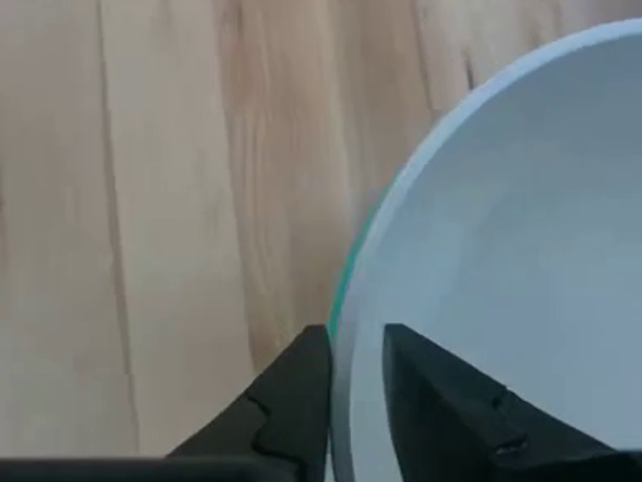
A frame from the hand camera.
Say whether point column 346, row 73 sits closer to the lens than point column 636, row 88 does. (yes/no) Answer: No
What distance is there between point column 470, row 48 and point column 318, row 118? Round it. Answer: 6 cm
Find out if point column 606, row 398 is farther than 20 cm from the camera
(yes/no) Answer: No
What's the depth of point column 584, row 7 in this frame? Round it. Answer: 21 cm
What is the depth value of point column 318, row 118? Round it. Answer: 20 cm
Could you estimate how far point column 470, row 48 is from the camera? Round it. Answer: 21 cm
How far from the camera would you say point column 76, row 212 is? Round it. Answer: 20 cm
